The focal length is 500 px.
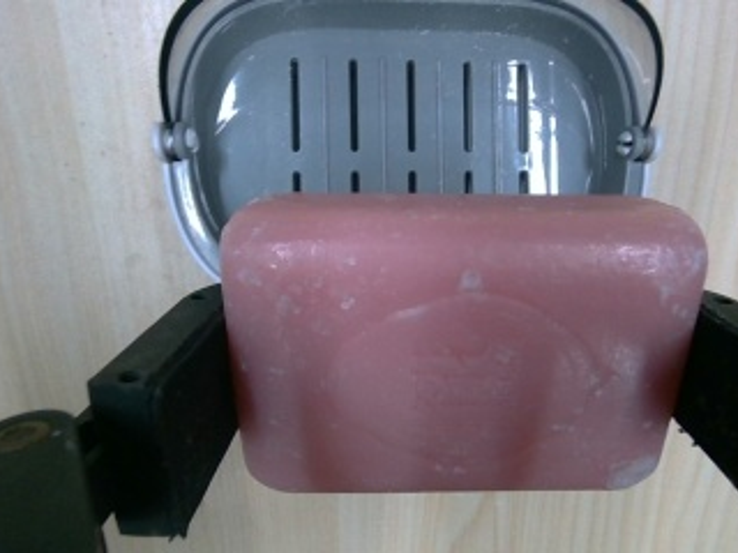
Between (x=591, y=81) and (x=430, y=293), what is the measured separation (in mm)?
109

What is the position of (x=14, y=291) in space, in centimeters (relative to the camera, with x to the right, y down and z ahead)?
(-12.7, 0.5, 19.0)

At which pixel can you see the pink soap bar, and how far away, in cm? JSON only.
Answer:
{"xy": [462, 351], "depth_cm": 7.1}

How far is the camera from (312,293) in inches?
2.79

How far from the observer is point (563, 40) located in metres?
0.139

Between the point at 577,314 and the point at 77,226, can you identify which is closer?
the point at 577,314

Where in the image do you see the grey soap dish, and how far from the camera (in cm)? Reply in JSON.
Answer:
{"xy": [409, 109], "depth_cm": 14.4}

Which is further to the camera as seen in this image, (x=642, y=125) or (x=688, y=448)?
(x=688, y=448)

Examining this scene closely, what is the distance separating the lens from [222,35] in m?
0.134

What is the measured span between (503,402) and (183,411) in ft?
0.148

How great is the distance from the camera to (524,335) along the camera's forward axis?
7.0cm

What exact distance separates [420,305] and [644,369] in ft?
0.117

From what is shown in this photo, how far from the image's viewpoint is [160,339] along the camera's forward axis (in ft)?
0.240

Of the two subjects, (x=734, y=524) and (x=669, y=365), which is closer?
(x=669, y=365)

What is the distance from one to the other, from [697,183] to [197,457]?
19.8cm

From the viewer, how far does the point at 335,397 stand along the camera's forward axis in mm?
76

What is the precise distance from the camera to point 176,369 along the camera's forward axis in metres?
0.067

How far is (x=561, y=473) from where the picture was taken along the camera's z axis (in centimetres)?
7.8

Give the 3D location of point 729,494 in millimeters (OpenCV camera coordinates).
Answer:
(176, 107, 230)
